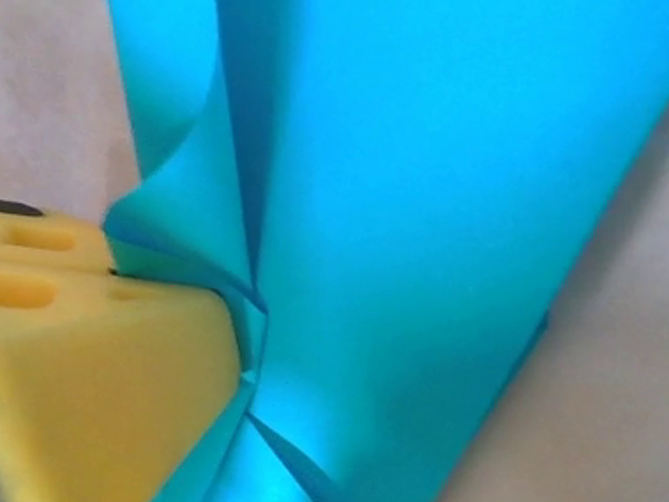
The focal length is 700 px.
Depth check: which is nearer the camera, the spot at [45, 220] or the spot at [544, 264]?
The spot at [544, 264].
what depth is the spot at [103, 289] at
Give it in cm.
8.4 centimeters.
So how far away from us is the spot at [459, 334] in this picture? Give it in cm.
7.5 centimeters.
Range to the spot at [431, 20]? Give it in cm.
6.9 centimeters.
